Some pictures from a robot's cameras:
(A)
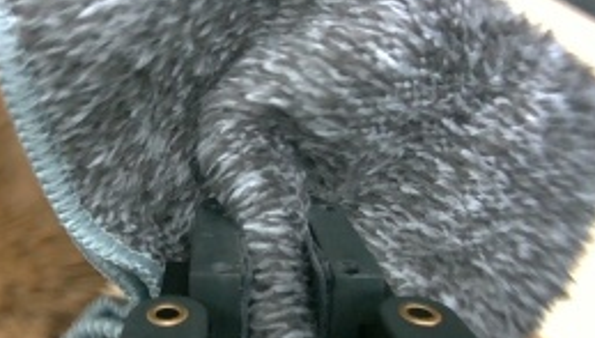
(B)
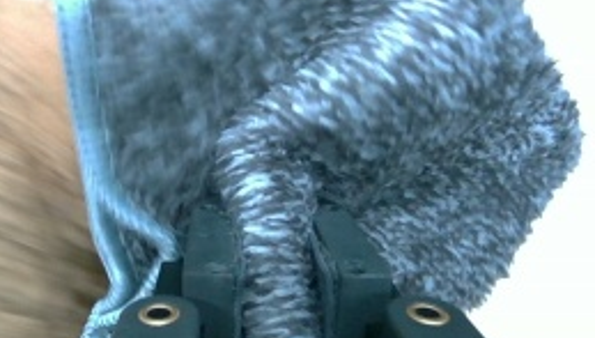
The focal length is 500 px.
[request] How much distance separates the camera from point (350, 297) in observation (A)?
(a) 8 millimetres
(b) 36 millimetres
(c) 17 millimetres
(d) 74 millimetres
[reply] (d) 74 millimetres
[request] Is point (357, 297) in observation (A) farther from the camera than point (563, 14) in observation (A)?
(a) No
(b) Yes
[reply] (a) No
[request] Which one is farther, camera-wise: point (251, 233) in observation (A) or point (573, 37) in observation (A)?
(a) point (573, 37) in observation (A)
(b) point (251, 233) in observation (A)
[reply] (a) point (573, 37) in observation (A)
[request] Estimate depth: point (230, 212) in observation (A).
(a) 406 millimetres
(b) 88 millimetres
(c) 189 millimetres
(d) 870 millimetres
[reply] (b) 88 millimetres
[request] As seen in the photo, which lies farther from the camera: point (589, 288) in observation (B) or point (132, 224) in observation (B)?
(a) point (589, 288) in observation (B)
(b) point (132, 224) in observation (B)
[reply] (a) point (589, 288) in observation (B)
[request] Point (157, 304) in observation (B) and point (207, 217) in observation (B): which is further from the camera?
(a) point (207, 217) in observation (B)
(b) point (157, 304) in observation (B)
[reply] (a) point (207, 217) in observation (B)
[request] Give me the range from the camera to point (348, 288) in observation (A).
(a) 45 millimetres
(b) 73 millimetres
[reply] (b) 73 millimetres
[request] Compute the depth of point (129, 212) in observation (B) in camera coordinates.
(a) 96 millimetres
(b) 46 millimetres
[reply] (a) 96 millimetres
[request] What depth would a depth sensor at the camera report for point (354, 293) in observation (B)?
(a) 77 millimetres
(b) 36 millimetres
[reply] (a) 77 millimetres
